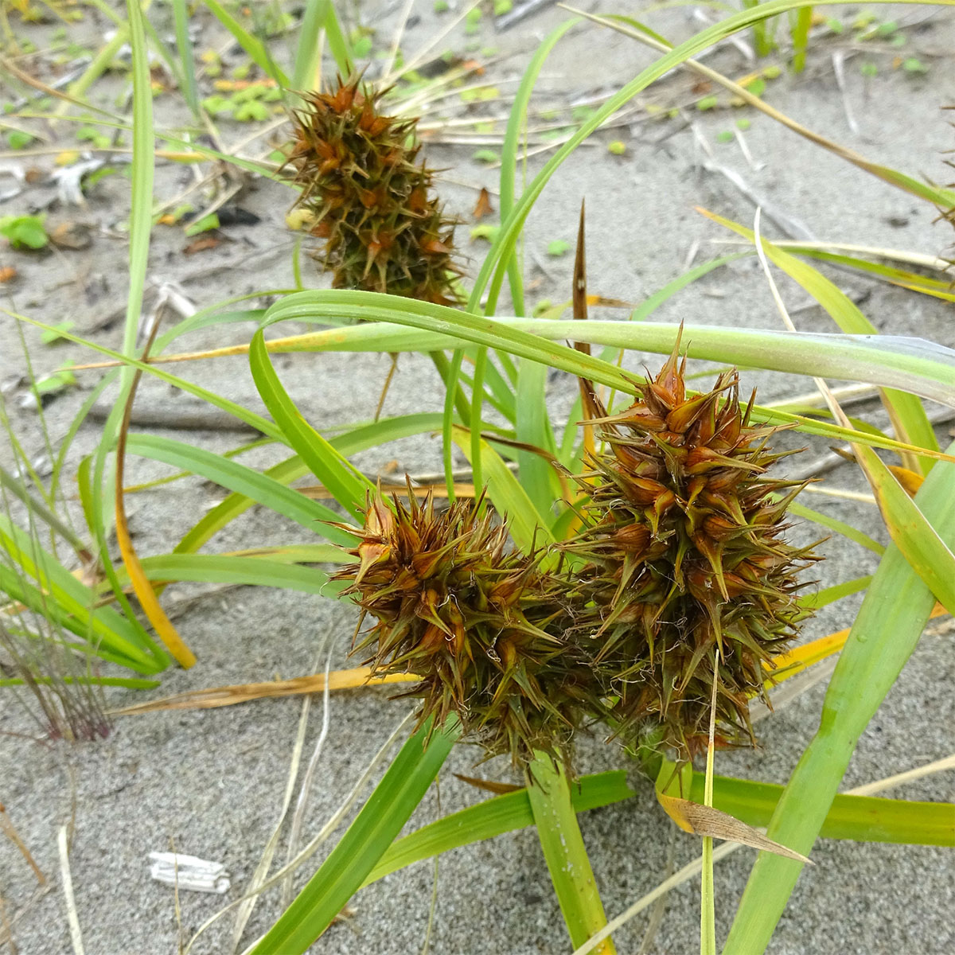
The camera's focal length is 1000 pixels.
If I'm looking through this camera, how far away is the dead leaf fragment near (720, 827)?
[a] 57.7 centimetres
[b] 13.7 centimetres
[c] 28.1 centimetres
[b] 13.7 centimetres
